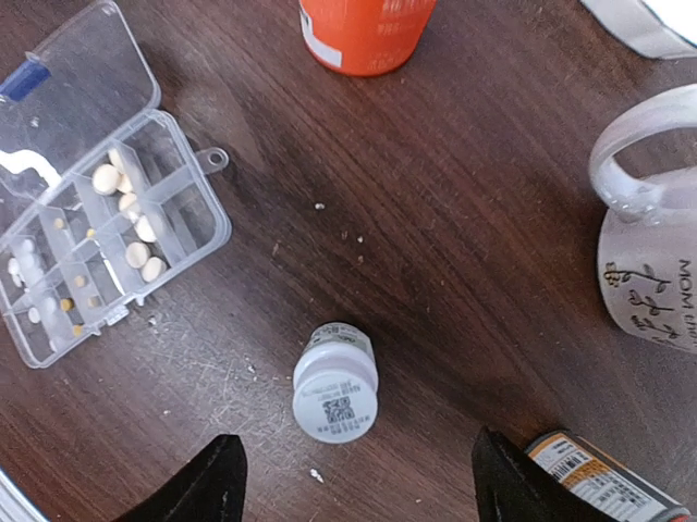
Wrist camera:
How far into the scene is pixel (269, 301), counting from the camera? In m, please. Leave out the unit.
Answer:
0.150
What's the straight distance from pixel (146, 241) over to pixel (269, 301)? In m, please. Leave out the unit.
Answer:
0.060
what is distance of pixel (245, 145) to the camera
In m, please. Leave out the unit.
Answer:
0.148
Any idea how far pixel (282, 321) is from pixel (619, 21)? In m, please. Leave out the unit.
Answer:
0.242
